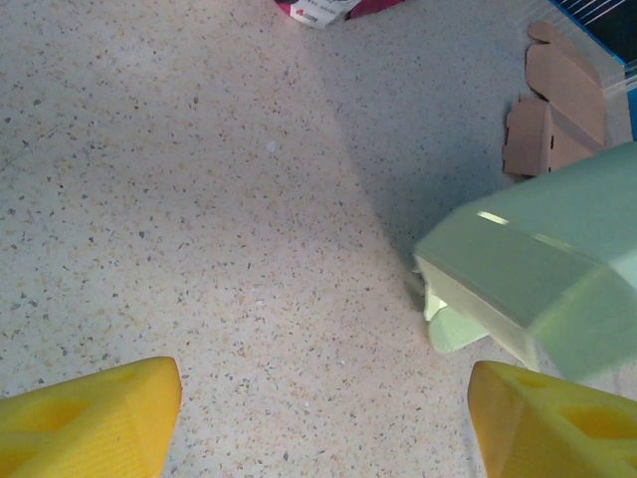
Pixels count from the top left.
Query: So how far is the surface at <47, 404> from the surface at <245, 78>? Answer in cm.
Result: 27.9 cm
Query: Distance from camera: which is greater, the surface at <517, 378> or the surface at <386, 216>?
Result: The surface at <386, 216>
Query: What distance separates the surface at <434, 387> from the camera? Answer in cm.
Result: 33.8 cm
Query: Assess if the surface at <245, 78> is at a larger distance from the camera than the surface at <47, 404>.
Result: Yep
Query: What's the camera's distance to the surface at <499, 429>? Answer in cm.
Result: 7.9 cm
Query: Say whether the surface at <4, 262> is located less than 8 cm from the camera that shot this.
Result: Nope
